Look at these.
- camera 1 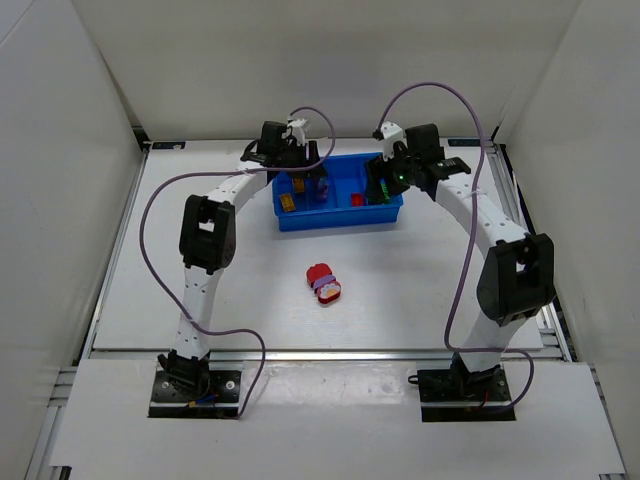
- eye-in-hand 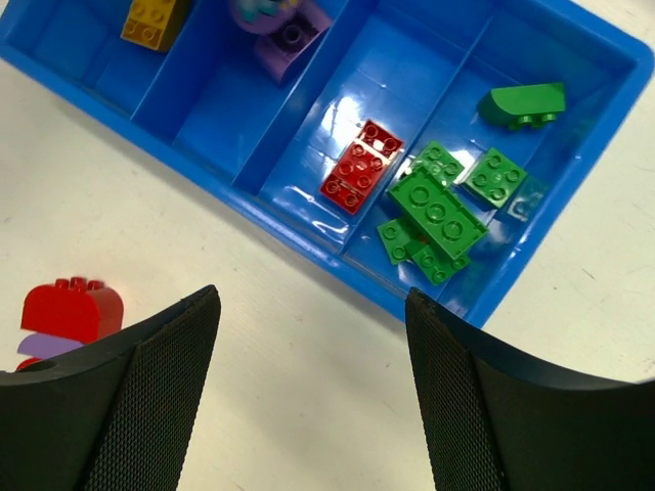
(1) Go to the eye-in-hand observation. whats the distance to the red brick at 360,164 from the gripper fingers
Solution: 0.165 metres
